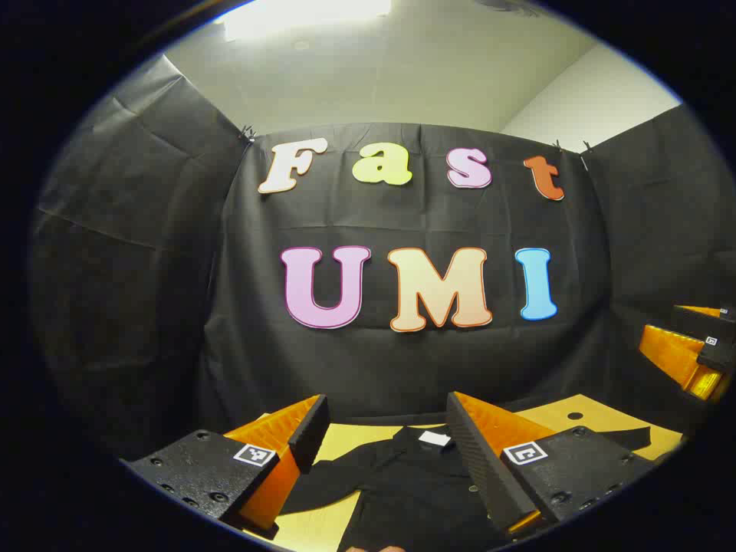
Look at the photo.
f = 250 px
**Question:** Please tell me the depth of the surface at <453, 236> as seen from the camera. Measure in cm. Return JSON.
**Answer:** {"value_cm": 85.4}

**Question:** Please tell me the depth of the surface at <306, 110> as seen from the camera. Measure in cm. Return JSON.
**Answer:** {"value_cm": 212.4}

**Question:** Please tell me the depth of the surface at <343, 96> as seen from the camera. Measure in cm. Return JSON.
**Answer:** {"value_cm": 196.7}

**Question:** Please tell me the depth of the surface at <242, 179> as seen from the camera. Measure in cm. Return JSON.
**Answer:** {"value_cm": 95.7}

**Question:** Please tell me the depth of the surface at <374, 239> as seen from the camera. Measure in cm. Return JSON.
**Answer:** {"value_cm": 86.7}

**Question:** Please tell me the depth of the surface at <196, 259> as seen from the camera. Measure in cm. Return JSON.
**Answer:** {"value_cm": 79.4}

